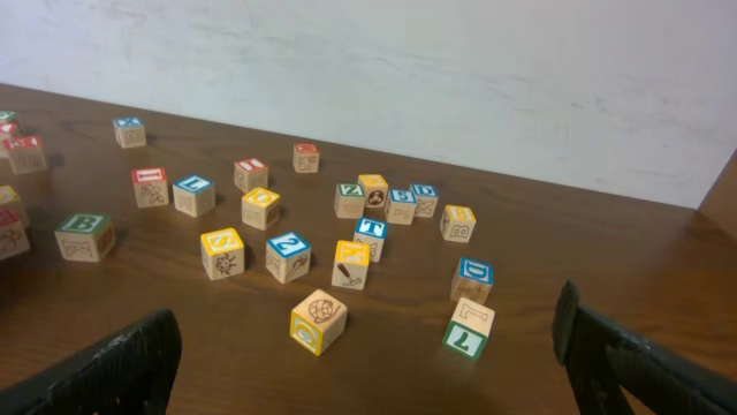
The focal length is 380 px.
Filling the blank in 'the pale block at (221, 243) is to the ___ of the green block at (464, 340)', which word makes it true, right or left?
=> left
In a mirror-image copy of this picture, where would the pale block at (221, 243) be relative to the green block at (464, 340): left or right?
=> right
